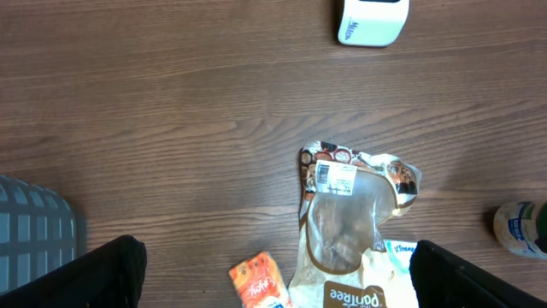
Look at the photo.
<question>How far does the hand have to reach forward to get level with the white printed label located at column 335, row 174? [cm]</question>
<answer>Roughly 21.2cm</answer>
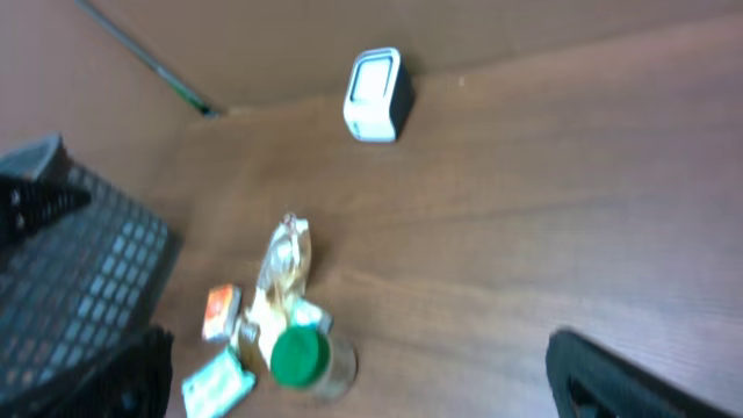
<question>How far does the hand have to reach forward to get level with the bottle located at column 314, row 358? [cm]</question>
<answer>Roughly 21.8cm</answer>
